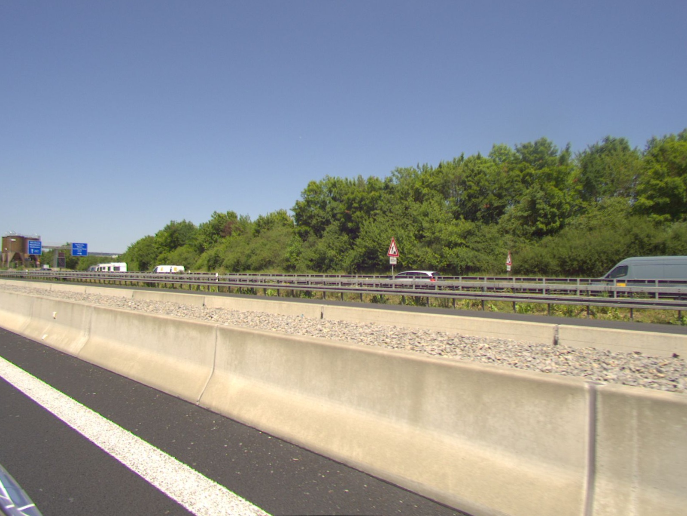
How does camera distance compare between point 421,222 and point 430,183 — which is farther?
point 430,183

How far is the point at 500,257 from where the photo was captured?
3967 centimetres

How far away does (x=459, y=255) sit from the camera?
40.6 metres

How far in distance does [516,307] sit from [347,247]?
33682 mm

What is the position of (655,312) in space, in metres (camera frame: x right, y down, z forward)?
(11.72, 1.99, 16.48)

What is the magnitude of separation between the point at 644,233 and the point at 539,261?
24.5 feet

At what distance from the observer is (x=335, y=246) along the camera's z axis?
2131 inches

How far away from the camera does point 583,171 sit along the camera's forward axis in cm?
3879

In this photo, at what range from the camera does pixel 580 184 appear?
38747mm

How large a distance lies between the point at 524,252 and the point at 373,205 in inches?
811

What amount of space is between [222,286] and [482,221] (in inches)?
1054

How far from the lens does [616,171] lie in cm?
3750

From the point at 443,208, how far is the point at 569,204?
40.5 feet

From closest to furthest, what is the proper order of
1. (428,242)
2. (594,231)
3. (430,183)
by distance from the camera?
(594,231)
(428,242)
(430,183)

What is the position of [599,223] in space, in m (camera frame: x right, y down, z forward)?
(20.84, -2.72, 35.62)

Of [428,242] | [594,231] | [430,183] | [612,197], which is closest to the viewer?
[594,231]

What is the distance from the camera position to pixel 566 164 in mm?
40028

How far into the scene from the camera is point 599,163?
1551 inches

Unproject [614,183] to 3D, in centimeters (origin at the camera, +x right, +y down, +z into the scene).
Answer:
(2666, -713, 4299)

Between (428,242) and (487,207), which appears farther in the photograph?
(428,242)

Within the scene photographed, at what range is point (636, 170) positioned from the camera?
36889 millimetres

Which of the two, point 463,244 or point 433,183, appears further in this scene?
point 433,183

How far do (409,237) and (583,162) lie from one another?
1847 centimetres
